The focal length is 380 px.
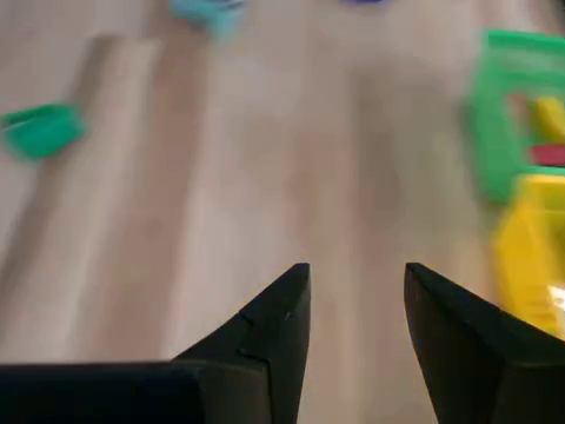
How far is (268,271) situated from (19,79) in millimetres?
206

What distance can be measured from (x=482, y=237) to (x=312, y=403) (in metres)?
0.14

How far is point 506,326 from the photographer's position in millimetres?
63

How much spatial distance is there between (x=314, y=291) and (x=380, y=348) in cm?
4.6

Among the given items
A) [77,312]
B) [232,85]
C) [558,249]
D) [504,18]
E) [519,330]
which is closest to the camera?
[519,330]

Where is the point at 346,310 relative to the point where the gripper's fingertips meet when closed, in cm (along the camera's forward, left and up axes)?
(9.9, -1.2, -3.6)

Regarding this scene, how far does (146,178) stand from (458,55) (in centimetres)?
26.7

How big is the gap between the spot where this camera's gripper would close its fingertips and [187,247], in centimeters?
13.4

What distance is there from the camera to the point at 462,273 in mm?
219

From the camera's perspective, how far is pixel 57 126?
232 millimetres

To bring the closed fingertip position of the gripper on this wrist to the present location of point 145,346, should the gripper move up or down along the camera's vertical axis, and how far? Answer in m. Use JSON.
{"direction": "down", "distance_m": 0.047}

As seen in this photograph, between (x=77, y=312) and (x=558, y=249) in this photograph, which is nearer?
(x=77, y=312)

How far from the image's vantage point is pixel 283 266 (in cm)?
21.6

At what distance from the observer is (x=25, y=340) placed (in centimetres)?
19.3

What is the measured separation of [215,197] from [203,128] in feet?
0.17

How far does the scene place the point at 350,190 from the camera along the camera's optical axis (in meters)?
0.24

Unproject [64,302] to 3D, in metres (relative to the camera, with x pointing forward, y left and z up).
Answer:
(0.202, 0.108, -0.045)

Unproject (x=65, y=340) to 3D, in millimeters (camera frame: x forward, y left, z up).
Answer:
(194, 103, -62)

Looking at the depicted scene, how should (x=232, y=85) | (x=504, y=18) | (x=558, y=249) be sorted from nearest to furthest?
1. (x=558, y=249)
2. (x=232, y=85)
3. (x=504, y=18)

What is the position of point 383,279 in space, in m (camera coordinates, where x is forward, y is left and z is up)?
(0.215, -0.059, -0.039)

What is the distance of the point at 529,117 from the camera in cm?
27.3

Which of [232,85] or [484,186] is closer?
[484,186]

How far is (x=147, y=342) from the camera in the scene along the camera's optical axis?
195mm

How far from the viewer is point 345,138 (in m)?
0.26

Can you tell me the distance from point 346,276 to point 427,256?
5.3cm

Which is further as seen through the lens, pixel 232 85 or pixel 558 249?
pixel 232 85

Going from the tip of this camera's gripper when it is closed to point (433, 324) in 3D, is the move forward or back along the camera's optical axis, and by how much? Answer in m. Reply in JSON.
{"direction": "back", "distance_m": 0.028}
